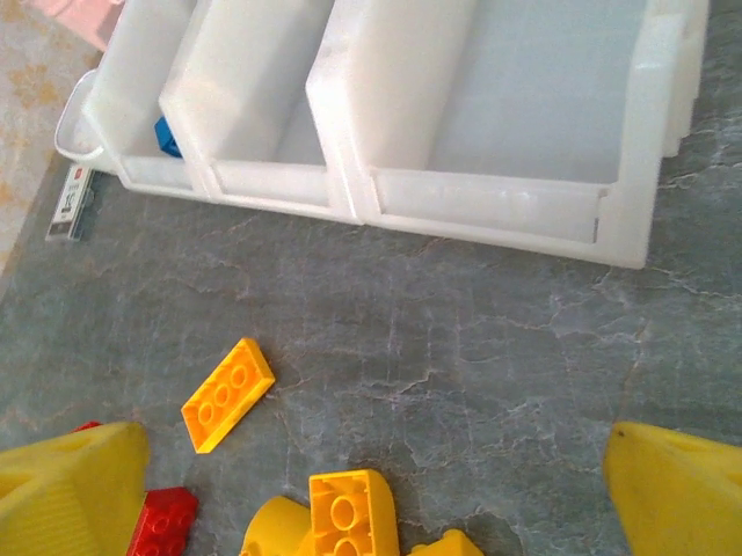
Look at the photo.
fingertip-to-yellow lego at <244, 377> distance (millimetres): 189
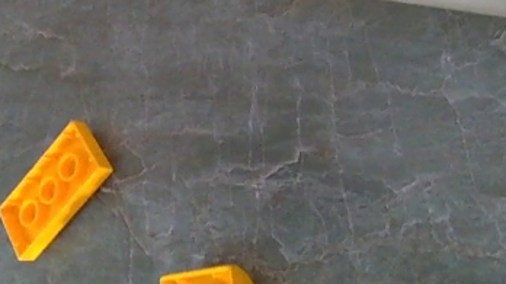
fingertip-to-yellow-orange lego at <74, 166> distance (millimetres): 197
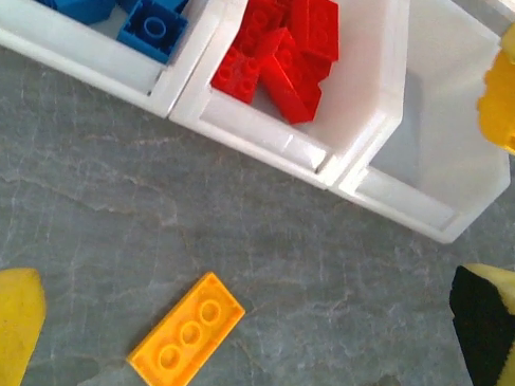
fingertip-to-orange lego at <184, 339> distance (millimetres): 159
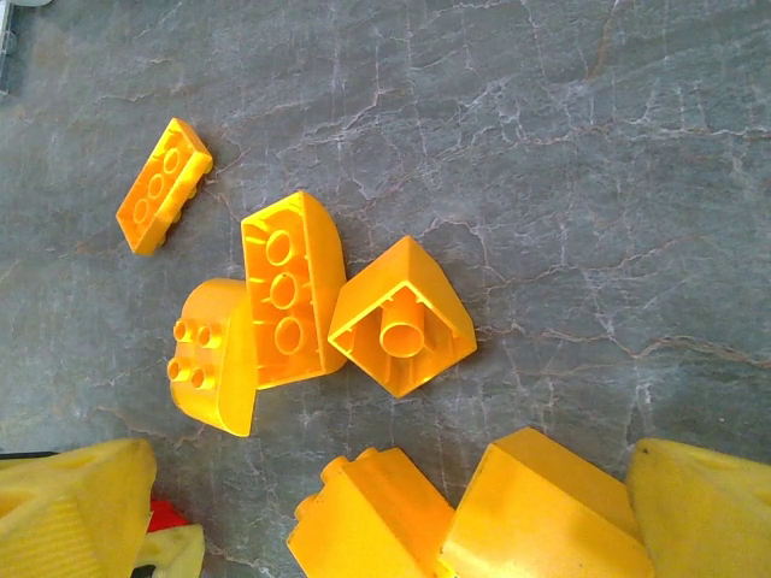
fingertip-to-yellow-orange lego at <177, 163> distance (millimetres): 202
